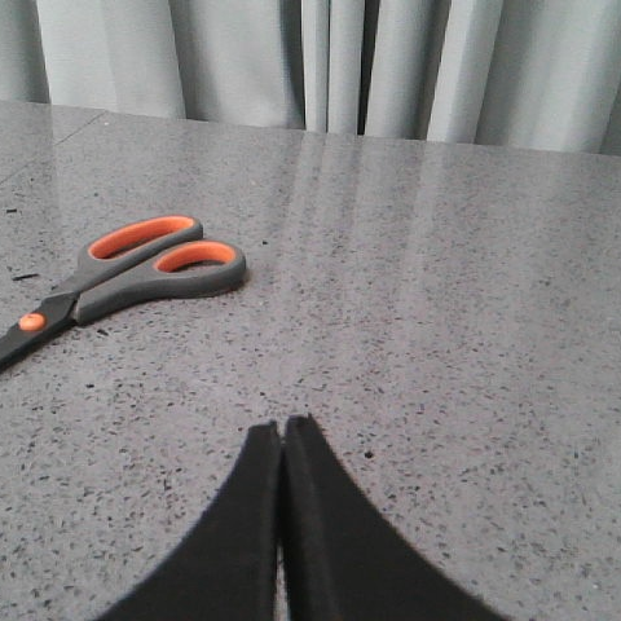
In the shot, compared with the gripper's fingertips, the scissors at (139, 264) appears higher.
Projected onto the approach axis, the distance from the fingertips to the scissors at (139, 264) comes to 8.1 in.
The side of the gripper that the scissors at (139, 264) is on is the left.
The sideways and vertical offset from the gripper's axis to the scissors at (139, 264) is 2.8 in left and 1.0 in down.
